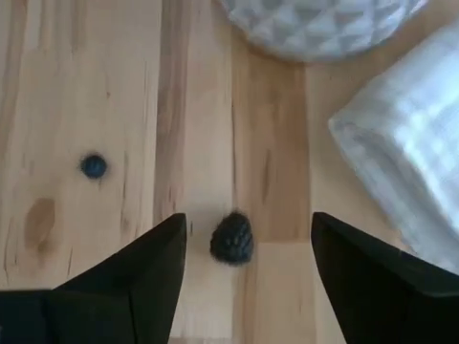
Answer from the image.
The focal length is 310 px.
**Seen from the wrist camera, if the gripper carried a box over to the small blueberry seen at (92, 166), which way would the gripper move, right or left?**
Left

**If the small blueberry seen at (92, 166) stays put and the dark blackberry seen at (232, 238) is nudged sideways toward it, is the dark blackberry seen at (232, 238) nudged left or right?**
Left

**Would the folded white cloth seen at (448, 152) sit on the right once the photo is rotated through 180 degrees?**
No

